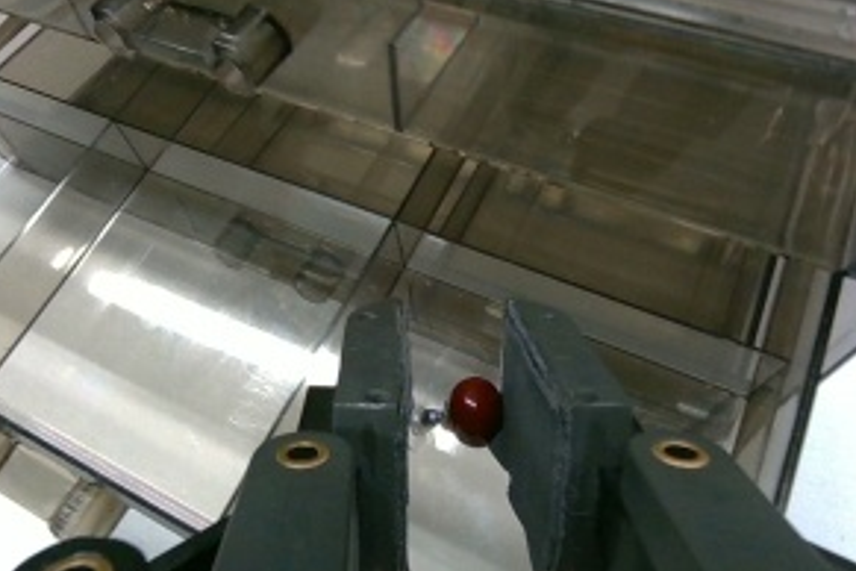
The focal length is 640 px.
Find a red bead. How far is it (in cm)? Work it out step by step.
Position in the image: (475, 404)
Edge pixels: (475, 378), (475, 445)
Apparent size = 445 - 378 = 67 px
True size ≈ 1.0 cm
Depth = focal length · true size / apparent size = 640 · 1.0 / 67 = 9.6 cm
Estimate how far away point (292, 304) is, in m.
0.180
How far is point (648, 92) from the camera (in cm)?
8.2
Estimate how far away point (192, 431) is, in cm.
16.4
